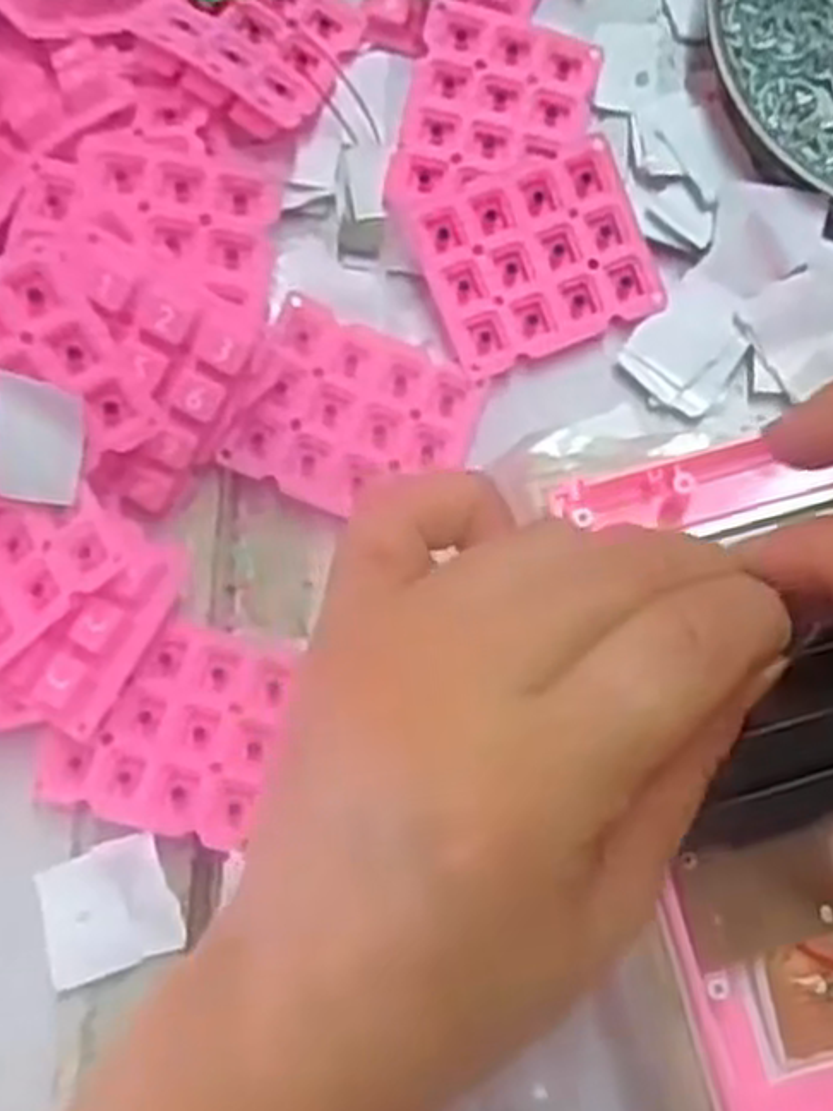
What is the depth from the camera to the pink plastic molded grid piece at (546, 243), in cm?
34.5
